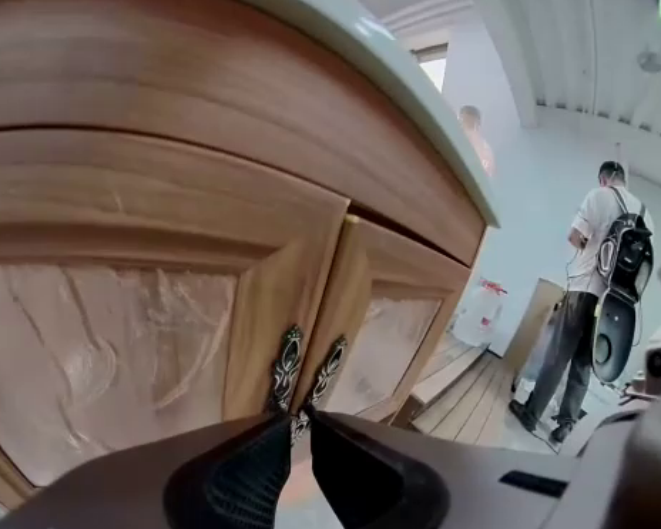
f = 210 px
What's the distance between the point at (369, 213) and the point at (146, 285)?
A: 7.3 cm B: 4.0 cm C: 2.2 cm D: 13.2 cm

D: 13.2 cm

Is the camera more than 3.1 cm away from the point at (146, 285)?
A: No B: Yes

B: Yes

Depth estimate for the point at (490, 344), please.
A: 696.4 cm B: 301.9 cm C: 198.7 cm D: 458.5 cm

C: 198.7 cm

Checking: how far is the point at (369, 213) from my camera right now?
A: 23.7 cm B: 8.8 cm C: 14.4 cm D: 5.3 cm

C: 14.4 cm

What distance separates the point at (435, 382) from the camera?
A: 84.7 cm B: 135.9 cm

A: 84.7 cm

